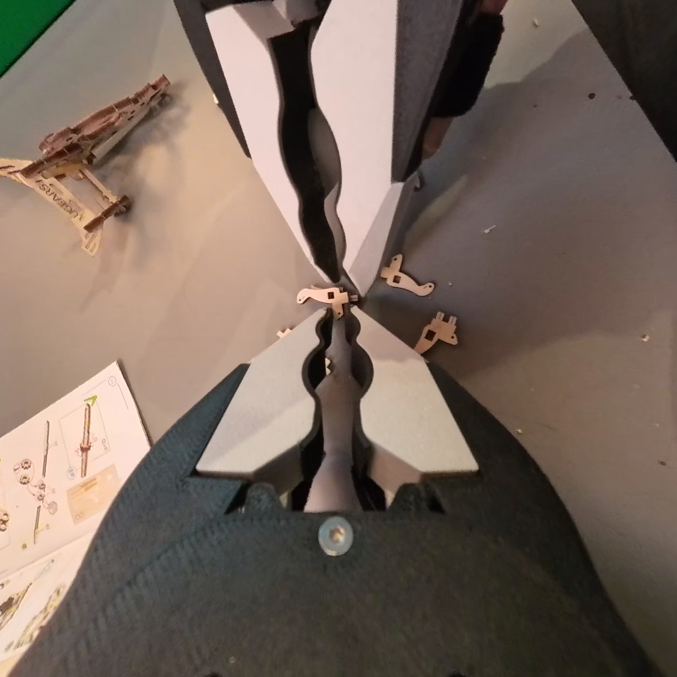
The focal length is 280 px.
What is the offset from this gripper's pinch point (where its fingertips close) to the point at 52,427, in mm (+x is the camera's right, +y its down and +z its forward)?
(-194, 76, 41)

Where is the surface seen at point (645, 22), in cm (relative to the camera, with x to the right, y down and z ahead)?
(14.1, -14.6, 13.1)

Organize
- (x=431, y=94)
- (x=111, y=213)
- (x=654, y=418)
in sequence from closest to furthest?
(x=431, y=94) < (x=654, y=418) < (x=111, y=213)

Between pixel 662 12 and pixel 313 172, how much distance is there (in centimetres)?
17.9

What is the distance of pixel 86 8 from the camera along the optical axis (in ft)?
0.689

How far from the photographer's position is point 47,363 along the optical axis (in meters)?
0.198

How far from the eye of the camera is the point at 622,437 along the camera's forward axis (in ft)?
0.405

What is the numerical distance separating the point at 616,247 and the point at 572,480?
0.106m

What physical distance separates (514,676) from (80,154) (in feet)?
0.882

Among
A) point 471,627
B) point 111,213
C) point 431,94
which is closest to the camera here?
point 471,627

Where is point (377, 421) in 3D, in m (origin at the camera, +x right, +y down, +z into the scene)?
(0.010, 0.022, 0.075)

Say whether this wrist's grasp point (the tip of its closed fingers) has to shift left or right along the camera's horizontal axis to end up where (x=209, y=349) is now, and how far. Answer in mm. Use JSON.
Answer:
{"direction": "left", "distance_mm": 78}

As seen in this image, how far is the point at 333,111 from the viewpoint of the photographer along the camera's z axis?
81 millimetres

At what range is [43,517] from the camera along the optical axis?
0.184m

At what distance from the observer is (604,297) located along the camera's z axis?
128 millimetres

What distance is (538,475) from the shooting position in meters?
0.062

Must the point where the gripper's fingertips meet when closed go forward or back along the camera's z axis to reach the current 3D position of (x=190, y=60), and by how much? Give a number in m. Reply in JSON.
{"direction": "forward", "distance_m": 0.035}

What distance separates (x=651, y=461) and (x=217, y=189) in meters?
0.259

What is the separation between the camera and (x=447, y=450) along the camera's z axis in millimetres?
68

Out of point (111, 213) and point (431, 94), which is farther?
point (111, 213)

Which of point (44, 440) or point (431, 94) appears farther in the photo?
point (44, 440)

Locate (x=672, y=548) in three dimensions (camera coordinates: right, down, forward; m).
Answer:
(0.138, 0.087, 0.117)

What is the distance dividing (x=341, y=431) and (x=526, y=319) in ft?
0.350

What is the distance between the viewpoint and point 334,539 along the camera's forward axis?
5.3 centimetres

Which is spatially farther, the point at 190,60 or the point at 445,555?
the point at 190,60

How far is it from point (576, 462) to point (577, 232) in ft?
0.344

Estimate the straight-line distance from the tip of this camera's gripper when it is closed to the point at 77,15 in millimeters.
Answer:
304
